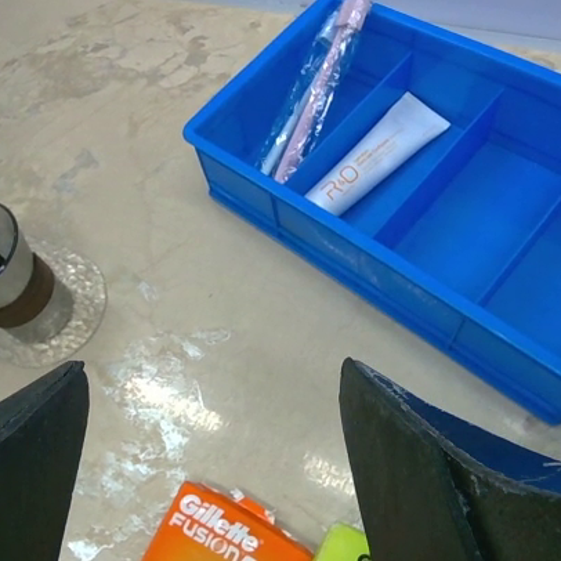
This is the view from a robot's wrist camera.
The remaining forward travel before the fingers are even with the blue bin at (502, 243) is 22.8 cm.
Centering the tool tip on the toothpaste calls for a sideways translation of 16.8 cm to the right.
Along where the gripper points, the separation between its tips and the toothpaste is 34.1 cm.
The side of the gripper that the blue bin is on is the right.
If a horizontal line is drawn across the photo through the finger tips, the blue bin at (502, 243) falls above it.
